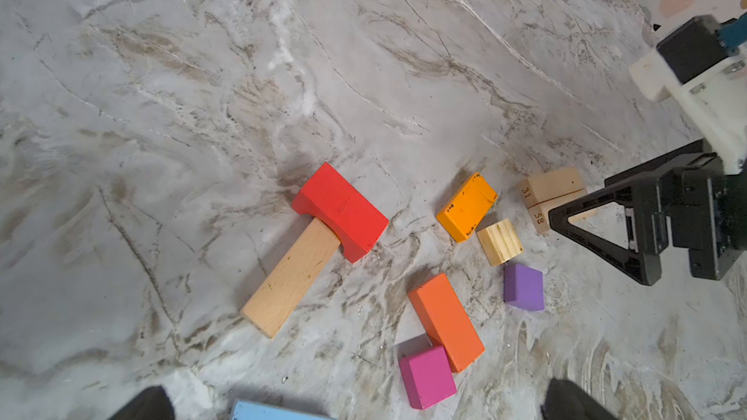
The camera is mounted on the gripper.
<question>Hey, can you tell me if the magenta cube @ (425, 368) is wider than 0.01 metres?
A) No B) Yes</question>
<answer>B</answer>
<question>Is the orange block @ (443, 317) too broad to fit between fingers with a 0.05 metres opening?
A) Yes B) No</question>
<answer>B</answer>
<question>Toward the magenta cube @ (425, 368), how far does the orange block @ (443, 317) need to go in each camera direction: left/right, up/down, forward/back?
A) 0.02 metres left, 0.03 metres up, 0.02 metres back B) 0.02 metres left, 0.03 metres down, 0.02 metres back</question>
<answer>B</answer>
